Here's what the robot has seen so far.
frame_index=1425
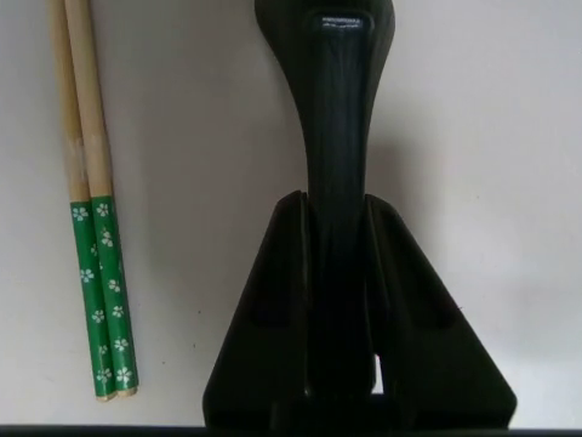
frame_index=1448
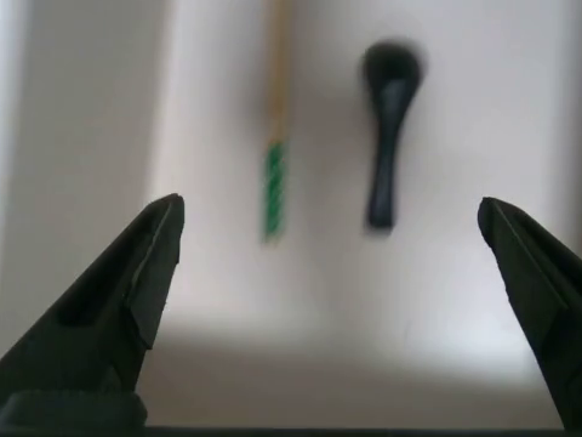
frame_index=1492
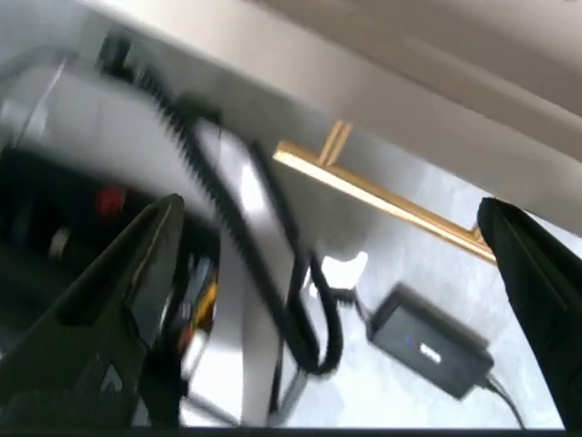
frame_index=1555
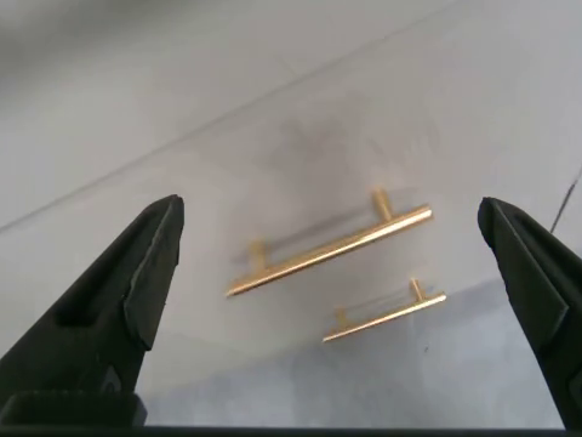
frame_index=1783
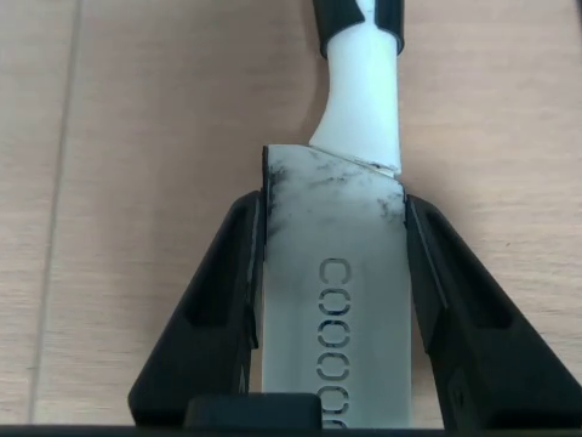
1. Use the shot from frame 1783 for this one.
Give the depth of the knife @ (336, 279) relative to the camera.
Roughly 11.5 centimeters.
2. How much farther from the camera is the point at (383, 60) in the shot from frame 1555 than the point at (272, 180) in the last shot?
9.1 centimeters.
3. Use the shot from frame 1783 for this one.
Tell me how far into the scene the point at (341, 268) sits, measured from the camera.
Roughly 11.5 centimeters.
